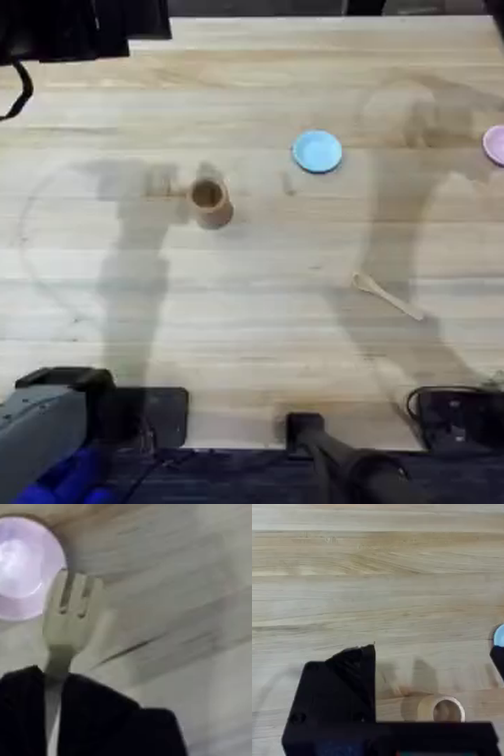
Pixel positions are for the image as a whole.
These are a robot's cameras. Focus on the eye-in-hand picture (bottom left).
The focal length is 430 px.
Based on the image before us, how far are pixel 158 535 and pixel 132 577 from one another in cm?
3.7

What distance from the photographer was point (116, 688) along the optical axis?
1.241 ft

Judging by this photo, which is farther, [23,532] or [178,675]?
[178,675]

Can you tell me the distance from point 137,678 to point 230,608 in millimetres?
95

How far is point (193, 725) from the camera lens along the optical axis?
0.40 meters

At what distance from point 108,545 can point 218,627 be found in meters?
0.11

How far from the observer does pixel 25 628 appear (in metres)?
0.35

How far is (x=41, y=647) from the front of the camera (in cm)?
35.7

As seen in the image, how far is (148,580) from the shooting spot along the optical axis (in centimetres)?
35.3

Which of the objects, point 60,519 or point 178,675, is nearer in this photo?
point 60,519

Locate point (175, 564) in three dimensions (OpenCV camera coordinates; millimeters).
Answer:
(37, -51, 352)

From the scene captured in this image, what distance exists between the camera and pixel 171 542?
34.6 centimetres

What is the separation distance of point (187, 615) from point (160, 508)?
0.290 ft

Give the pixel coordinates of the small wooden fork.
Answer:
(70, 605)

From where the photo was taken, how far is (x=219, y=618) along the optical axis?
37.3cm

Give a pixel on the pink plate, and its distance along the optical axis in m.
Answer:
(13, 568), 0.327 m

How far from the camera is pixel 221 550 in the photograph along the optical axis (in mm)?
355

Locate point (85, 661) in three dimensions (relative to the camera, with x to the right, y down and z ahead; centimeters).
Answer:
(-3.5, 2.7, 36.6)

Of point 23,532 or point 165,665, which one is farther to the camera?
point 165,665
